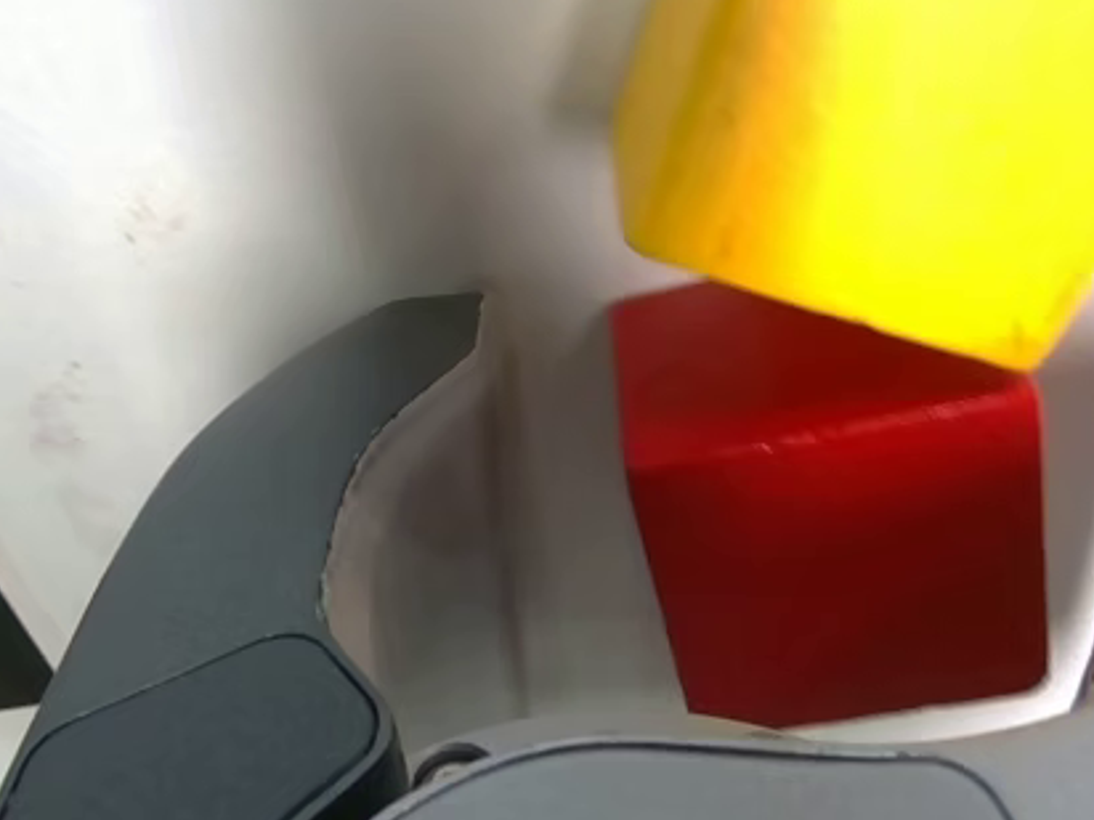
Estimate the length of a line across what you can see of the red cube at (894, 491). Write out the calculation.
Actual span ≈ 3.9 cm
Opposite edges: (639, 514), (1039, 479)
Span in pixels = √((1039 - 639)² + (514 - 479)²) = 402 px
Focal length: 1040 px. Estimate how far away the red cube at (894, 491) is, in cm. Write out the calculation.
Distance = focal length · actual span / span in pixels = 1040 · 3.9 / 402 = 10.1 cm
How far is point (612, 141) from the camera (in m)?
0.13
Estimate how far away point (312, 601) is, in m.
0.08
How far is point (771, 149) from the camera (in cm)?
8.5
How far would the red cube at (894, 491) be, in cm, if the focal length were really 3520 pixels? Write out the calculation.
Distance = focal length · actual span / span in pixels = 3520 · 3.9 / 402 = 34.1 cm
